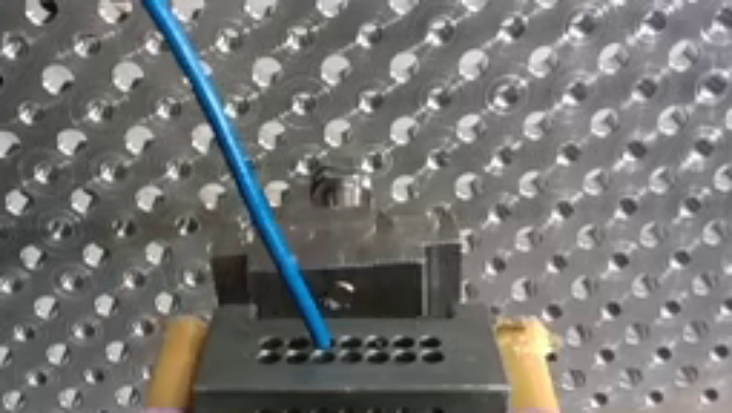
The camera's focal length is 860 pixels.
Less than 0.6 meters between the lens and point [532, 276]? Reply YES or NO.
YES
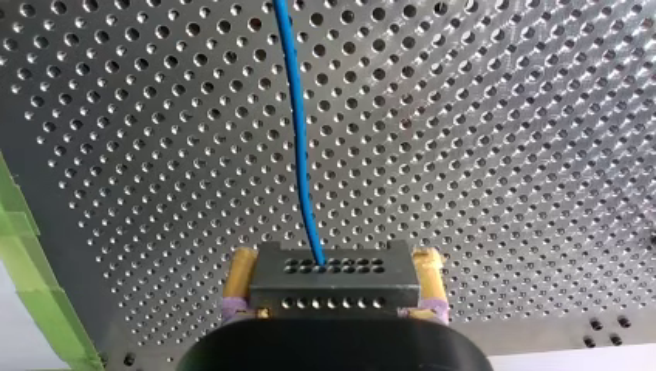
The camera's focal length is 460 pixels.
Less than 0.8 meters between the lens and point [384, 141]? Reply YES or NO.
YES
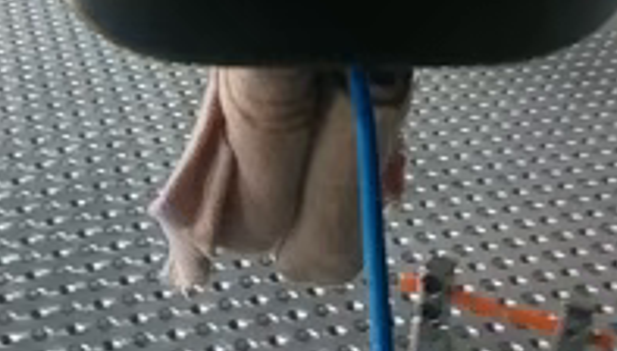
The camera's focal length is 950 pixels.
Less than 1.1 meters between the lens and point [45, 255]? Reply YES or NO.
YES
